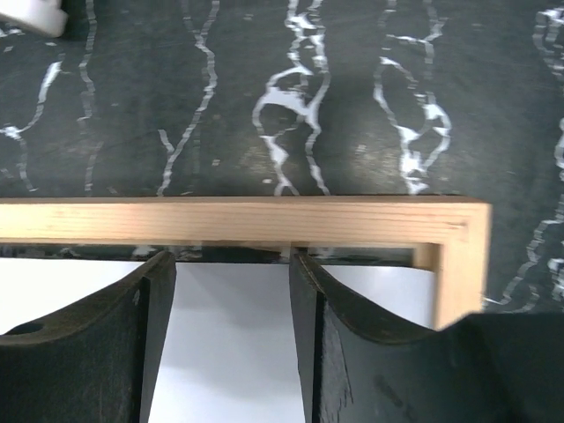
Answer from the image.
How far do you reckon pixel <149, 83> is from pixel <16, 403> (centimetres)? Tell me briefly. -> I'd say 13.5 centimeters.
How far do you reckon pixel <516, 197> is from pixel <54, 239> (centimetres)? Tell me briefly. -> I'd say 18.5 centimeters.
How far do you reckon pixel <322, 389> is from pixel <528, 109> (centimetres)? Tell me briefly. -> I'd say 12.7 centimeters.
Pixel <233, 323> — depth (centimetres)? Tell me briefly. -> It's 16.9 centimeters away.
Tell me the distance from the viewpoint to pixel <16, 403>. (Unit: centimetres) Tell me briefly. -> 4.9 centimeters, roughly.
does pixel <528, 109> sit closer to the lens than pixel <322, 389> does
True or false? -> False
